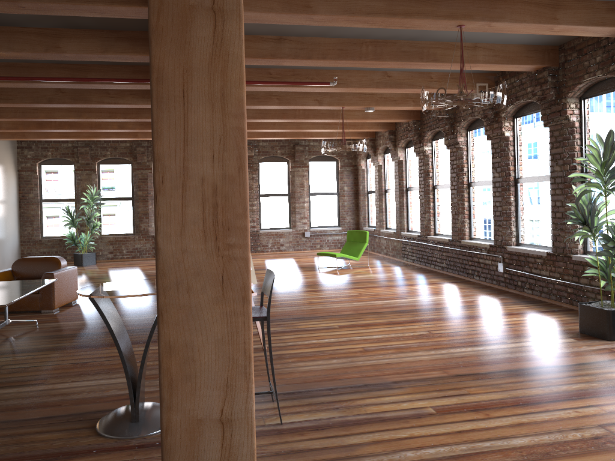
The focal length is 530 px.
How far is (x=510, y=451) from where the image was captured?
3.03m

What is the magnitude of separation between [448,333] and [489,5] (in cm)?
336

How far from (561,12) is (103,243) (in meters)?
12.6

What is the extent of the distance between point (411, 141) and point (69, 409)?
976 cm

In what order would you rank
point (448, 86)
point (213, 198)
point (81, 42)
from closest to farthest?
1. point (213, 198)
2. point (448, 86)
3. point (81, 42)

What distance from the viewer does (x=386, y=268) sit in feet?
37.6

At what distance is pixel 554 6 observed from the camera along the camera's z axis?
5208mm

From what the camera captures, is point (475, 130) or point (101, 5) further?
point (475, 130)

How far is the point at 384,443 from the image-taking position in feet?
10.4

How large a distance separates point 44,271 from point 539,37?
300 inches

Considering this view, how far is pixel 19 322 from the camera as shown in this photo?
6476 millimetres

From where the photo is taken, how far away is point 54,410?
12.7 ft

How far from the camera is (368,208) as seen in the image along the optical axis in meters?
15.4

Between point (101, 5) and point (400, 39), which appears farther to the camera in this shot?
point (400, 39)

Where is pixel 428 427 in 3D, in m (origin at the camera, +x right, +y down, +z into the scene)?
(0.77, 1.41, 3.38)

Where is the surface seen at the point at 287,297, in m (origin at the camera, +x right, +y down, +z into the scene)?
(-0.31, 1.41, 8.21)

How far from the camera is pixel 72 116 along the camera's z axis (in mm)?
9823

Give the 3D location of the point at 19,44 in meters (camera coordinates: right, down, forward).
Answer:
(-3.03, -1.70, 5.60)

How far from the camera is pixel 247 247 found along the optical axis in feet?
5.53

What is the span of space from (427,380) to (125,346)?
7.66ft

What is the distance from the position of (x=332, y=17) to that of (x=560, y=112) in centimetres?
372

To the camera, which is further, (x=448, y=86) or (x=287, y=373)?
(x=448, y=86)

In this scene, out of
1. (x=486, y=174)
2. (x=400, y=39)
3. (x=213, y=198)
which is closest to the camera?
(x=213, y=198)
